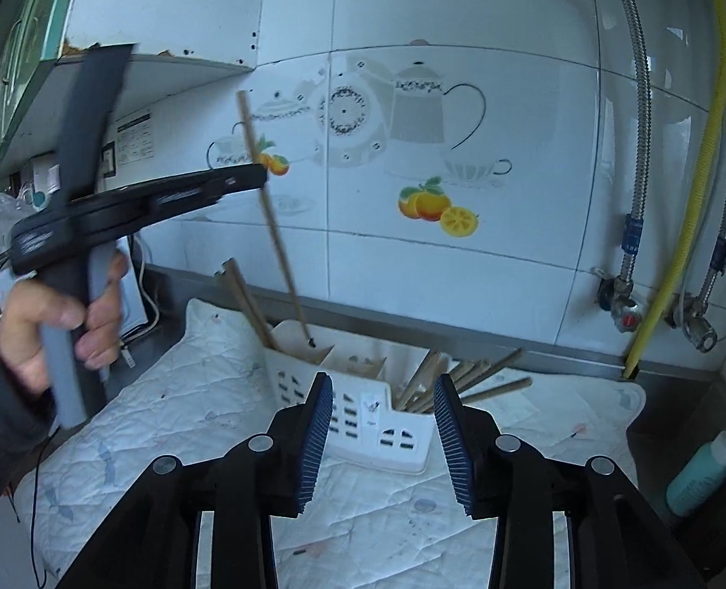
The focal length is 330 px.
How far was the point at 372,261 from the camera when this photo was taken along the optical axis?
17.39 inches

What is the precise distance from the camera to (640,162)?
22.8 centimetres

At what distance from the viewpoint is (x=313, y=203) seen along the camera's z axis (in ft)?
1.44

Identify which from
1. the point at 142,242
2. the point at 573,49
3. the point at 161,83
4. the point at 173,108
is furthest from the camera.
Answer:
the point at 142,242

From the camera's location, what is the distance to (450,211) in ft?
1.23

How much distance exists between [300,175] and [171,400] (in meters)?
0.39

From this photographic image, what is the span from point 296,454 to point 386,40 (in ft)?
1.39

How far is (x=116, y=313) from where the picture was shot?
0.511 ft

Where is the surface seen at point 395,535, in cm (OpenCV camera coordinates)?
(3.0, 24.5, 26.7)

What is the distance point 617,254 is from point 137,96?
0.75m

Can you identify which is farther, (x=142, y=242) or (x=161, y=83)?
(x=142, y=242)

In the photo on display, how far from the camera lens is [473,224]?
1.214 feet

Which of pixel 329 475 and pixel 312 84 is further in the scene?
pixel 312 84

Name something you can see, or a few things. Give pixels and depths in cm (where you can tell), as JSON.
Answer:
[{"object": "chopstick", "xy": [274, 225], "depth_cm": 46.1}, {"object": "teal bottle", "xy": [702, 477]}, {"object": "white quilted cloth", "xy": [178, 418], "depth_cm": 39.8}]

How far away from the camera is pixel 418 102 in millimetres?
334

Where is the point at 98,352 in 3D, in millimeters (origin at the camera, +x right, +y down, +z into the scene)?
(-160, 34, 149)

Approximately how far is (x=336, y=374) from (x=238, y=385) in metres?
0.25

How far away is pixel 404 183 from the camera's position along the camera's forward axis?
1.255 feet
